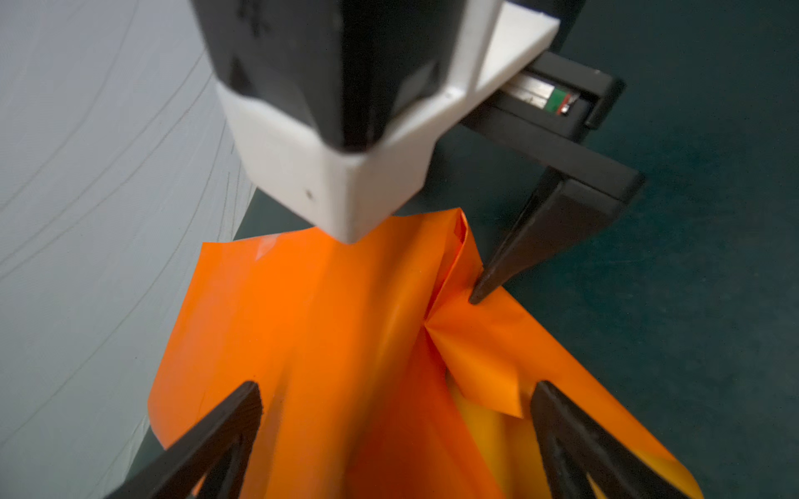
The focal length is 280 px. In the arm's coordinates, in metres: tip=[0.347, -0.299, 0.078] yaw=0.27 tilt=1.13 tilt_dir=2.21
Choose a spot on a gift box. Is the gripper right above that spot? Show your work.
Gift box: at (489, 432)
Spot straight below the gripper: (460, 405)
Gap right in the image ≈ 0.010 m
Gap up in the image ≈ -0.010 m
Image right, in the arm's axes = (cos(yaw), sin(yaw)) = (cos(0.27), sin(0.27)) = (0.964, 0.267)
Image up, in the arm's axes = (-sin(yaw), cos(yaw)) = (-0.267, 0.964)
Move = gap right × image right + gap up × image up = 0.010 × (0.964, 0.267) + (-0.010) × (-0.267, 0.964) = (0.012, -0.007) m
Target = tip + move = (0.347, -0.299) + (0.012, -0.007) = (0.359, -0.306) m
Length of the move = √(0.012² + (-0.007)²) = 0.014 m
Lined up (within 0.02 m)? 0.014 < 0.02, so yes
